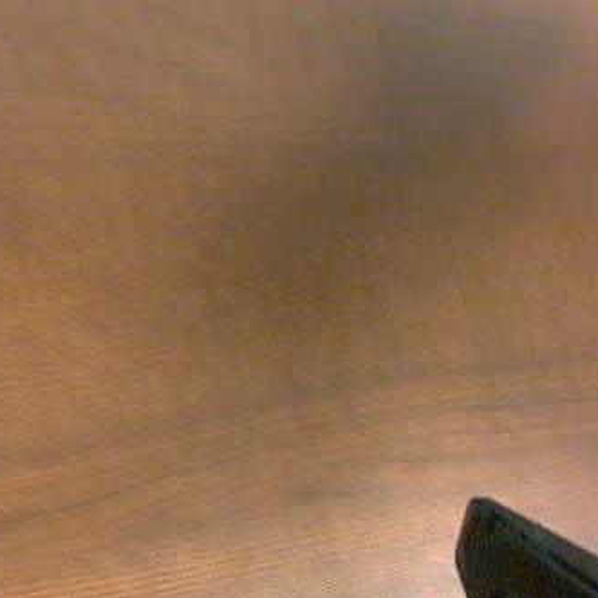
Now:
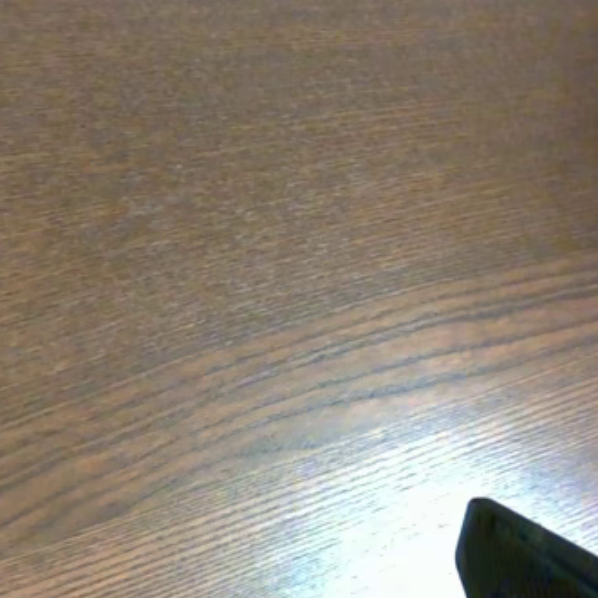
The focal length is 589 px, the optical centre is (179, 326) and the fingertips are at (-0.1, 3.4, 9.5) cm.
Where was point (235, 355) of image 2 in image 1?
[294, 414]
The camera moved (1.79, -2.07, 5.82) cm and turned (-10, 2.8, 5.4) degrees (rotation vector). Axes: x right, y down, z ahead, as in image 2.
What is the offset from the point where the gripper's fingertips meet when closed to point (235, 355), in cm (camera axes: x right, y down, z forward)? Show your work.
In image 1: (294, 414)
Lens distortion: small
With the camera's turn undone = (294, 414) rotated by (10, -2.8, -5.4) degrees = (266, 301)
Shift in y = 301 - 355 = -54 px
Pixels from centre = 301 - 326 = -25 px
Depth = (focal length · move down - pixels from centre · move ahead) / shift = (589 · (-2.07) - (-25) · 5.82) / (-54) = (-1219.23 - (-145.5)) / (-54) = -1073.73 / (-54) = 19.9 cm
Right of the camera = (x - centre x) · depth / focal length = (235 - 179) · 19.9 / 589 = 1.9 cm
Down from the camera = (y - centre y) · depth / focal length = (355 - 326) · 19.9 / 589 = 1.0 cm
From the fingertips = (right, down, depth) - fingertips = (1.9, 1.0, 19.9) - (-0.1, 3.4, 9.5) = (2.0, -2.4, 10.4) cm
If I closed now, would that point be between the fingertips? no
